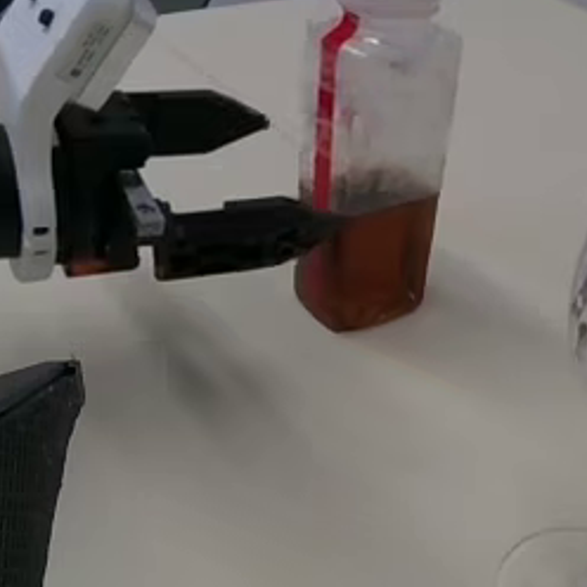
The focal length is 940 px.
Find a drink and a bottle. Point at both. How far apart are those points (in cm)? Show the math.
Drink: pixel (363, 280), depth ≈ 39.9 cm
Bottle: pixel (384, 65), depth ≈ 34.1 cm
Difference in the image plane ≈ 7.7 cm
Depth difference = 39.9 − 34.1 = 5.8 cm
Distance = √(difference in the image plane² + depth difference²) = √(7.7² + 5.8²) = 9.6 cm
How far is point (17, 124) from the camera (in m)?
0.289
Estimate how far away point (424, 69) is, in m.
0.351
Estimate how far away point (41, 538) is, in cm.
8.8
